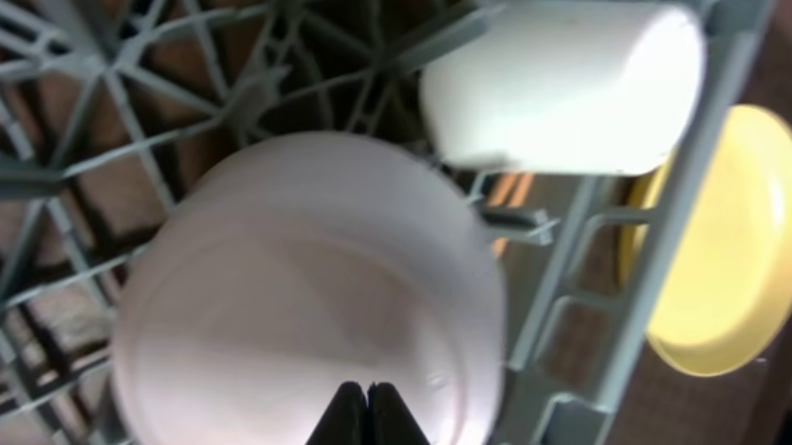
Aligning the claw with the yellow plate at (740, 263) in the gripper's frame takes 29 cm right and 9 cm down.
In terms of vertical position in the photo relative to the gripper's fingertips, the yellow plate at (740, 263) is further up.
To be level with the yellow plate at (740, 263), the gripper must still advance 24 cm.
